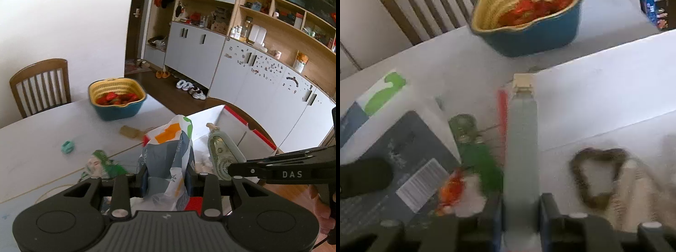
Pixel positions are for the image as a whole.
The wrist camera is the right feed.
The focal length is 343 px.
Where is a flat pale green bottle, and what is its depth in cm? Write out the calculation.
Location: (523, 147)
Edges: (505, 163), (538, 163)
Apparent span = 538 - 505 = 33 px
Physical span ≈ 1.3 cm
Depth = focal length × physical span / apparent span = 343 × 1.3 / 33 = 13.5 cm
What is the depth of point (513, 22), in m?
0.523
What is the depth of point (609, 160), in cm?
34.9
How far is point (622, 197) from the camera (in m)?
0.283
